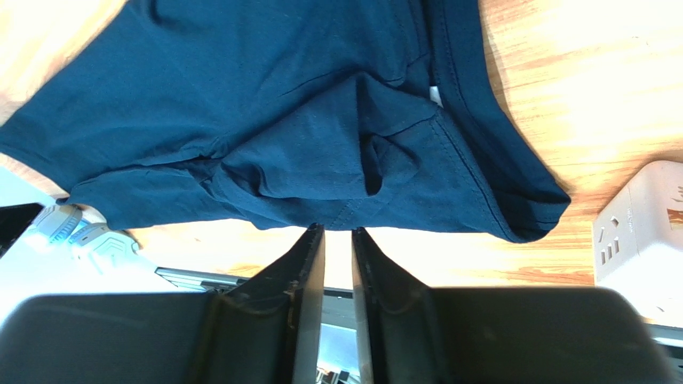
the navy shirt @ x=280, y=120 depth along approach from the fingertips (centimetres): 9.5
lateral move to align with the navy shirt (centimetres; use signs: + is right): -3.6
